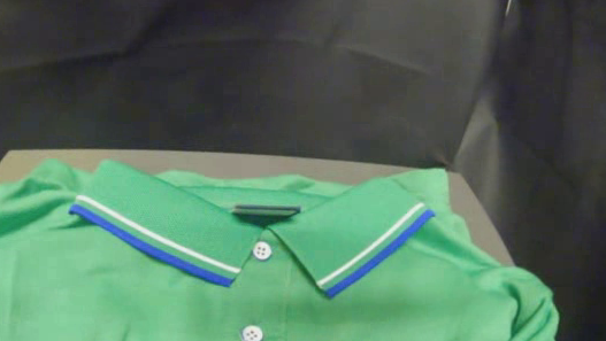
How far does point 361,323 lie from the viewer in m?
0.15

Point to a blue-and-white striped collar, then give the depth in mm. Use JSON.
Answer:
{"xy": [177, 230], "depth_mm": 166}

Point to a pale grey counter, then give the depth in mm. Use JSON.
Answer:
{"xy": [484, 233], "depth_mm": 239}

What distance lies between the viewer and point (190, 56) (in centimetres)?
53.0

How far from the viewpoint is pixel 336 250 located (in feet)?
0.56

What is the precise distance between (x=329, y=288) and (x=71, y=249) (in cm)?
12.6

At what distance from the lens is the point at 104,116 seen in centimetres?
55.4

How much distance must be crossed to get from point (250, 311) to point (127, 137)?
546 mm

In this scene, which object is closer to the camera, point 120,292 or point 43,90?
point 120,292

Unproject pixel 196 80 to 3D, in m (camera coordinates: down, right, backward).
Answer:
(-0.168, -0.161, -0.558)

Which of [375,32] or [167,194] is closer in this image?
[167,194]

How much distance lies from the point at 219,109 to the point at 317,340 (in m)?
0.52

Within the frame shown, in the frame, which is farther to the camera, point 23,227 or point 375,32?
point 375,32

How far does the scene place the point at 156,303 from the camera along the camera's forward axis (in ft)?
0.45

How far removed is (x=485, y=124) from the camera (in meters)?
0.59

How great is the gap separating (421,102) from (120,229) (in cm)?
59.5

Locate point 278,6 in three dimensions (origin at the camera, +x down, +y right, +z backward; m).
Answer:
(-0.286, -0.020, -0.507)

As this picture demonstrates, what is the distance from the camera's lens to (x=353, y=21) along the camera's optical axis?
1.766ft

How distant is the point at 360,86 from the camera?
615 mm
